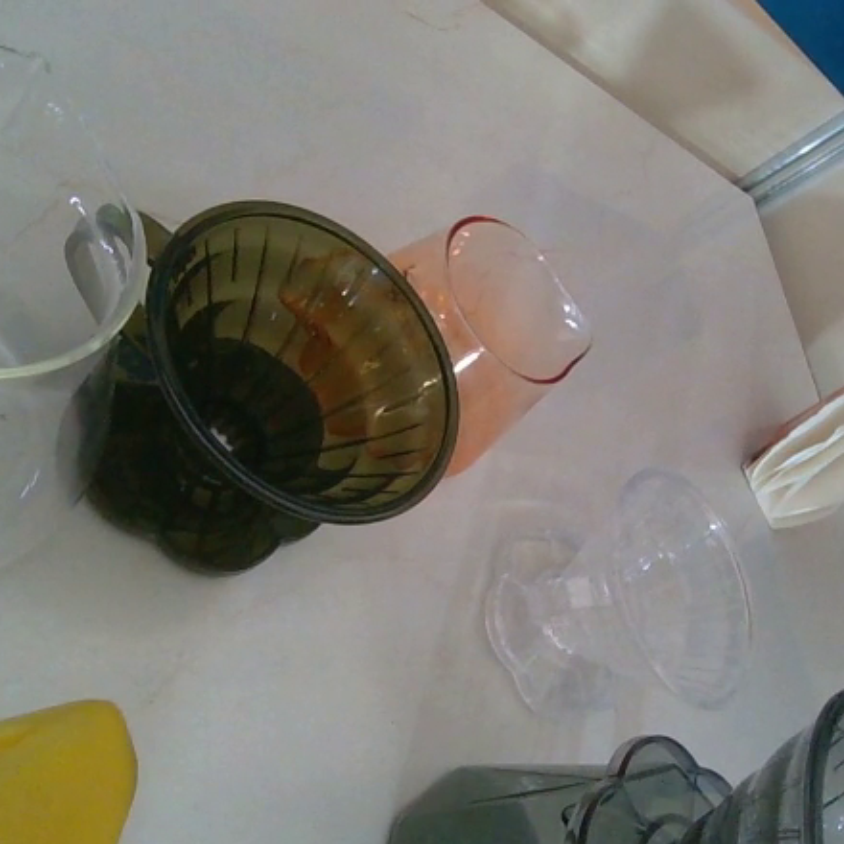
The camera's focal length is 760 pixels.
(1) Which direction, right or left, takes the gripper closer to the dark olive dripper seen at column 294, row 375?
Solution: left
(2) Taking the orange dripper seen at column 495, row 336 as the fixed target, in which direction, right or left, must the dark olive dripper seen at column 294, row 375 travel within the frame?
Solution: right
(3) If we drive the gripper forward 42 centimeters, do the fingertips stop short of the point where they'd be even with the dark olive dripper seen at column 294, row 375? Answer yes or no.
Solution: no
